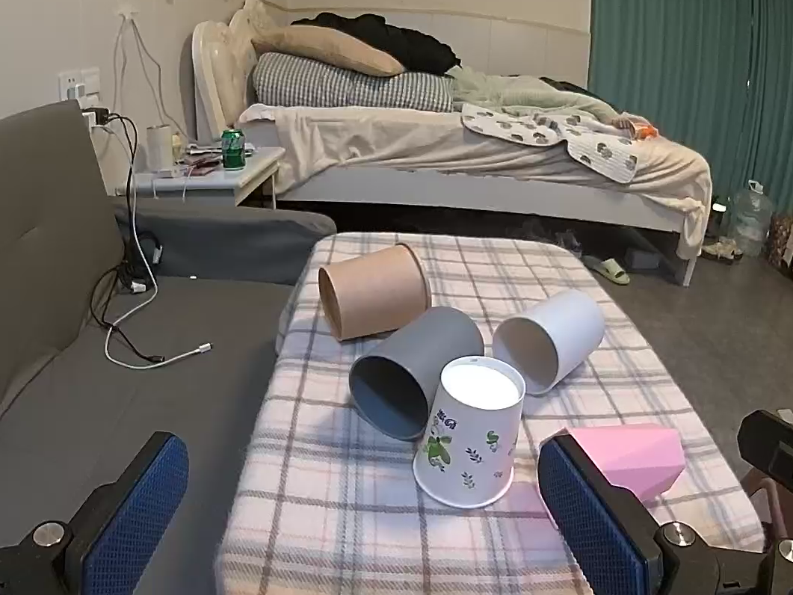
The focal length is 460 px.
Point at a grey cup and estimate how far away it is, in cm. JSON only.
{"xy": [412, 371], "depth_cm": 30.6}
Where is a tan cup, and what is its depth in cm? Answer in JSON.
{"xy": [375, 288], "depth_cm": 41.7}
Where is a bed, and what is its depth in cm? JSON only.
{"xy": [454, 150], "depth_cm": 157.5}
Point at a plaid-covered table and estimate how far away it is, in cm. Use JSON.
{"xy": [379, 546], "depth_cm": 25.4}
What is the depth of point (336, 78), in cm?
168.3
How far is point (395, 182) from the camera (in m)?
1.65
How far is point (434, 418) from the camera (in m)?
0.28
